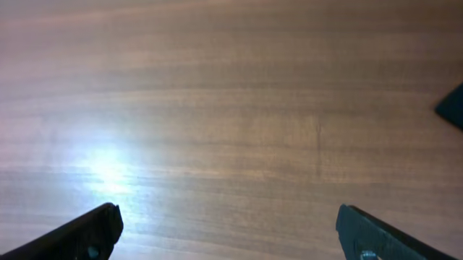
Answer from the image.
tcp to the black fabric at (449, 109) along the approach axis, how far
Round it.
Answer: 23 centimeters
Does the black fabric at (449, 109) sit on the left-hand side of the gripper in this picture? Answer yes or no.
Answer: No
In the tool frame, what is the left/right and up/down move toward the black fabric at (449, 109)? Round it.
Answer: Right by 30 centimeters and down by 4 centimeters
